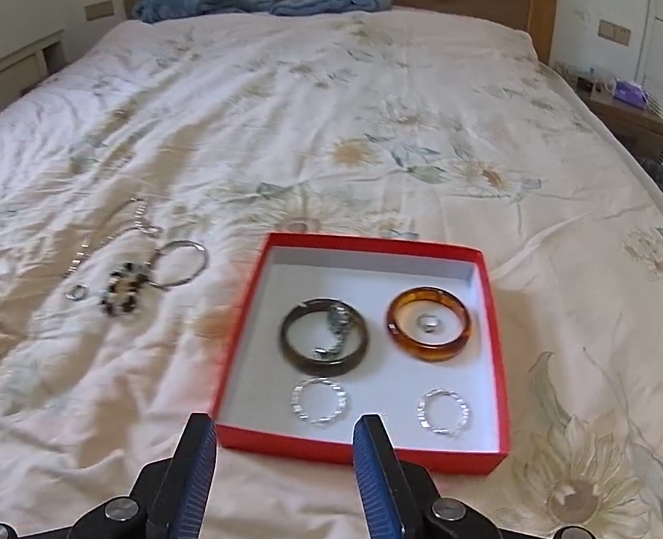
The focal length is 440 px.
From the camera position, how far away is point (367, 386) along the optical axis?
336mm

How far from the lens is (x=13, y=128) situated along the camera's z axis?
83.8cm

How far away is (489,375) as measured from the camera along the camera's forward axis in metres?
0.327

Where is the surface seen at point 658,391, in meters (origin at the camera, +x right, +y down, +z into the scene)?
(0.306, 0.100, 0.311)

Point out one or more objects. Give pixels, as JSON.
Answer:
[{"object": "dark bangle", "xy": [292, 343]}, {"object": "beaded bracelet", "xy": [115, 279]}, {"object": "red box", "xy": [345, 455]}, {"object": "amber bangle", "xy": [399, 336]}]

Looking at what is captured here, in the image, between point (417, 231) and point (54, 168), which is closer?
point (417, 231)

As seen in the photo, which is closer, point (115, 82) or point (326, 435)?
point (326, 435)

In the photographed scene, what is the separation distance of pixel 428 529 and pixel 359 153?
0.589m

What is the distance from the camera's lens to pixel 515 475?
0.913ft

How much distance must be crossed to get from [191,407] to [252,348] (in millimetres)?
72

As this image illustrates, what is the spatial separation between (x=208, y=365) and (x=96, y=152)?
1.685 ft

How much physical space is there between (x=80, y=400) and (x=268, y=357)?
6.58 inches

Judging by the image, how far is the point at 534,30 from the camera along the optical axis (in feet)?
4.870

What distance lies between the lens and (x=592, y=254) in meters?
0.446

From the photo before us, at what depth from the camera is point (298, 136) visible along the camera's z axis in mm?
666

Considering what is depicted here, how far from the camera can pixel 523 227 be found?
48.2cm

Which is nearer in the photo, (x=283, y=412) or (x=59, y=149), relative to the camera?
(x=283, y=412)

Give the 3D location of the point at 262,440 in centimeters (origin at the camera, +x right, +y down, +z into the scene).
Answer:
(-4.5, 11.3, 27.3)
